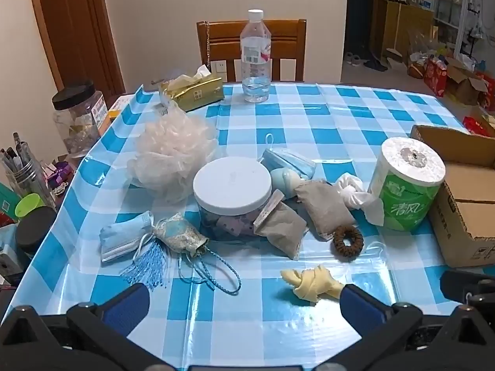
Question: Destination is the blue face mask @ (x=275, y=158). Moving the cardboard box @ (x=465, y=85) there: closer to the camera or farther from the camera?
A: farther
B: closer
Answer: B

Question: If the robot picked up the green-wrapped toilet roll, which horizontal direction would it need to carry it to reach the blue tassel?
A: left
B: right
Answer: A

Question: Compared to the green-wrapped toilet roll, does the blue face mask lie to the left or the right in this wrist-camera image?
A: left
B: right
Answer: A

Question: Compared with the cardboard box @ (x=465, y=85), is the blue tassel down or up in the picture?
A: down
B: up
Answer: A

